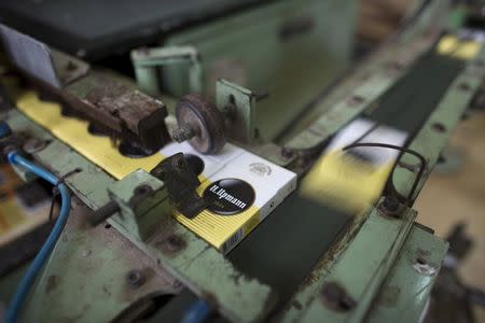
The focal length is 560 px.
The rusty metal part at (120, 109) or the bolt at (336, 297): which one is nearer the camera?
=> bolt
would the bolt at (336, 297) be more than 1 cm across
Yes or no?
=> yes
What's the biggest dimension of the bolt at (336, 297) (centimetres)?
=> 3.0
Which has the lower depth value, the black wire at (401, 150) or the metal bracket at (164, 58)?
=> black wire
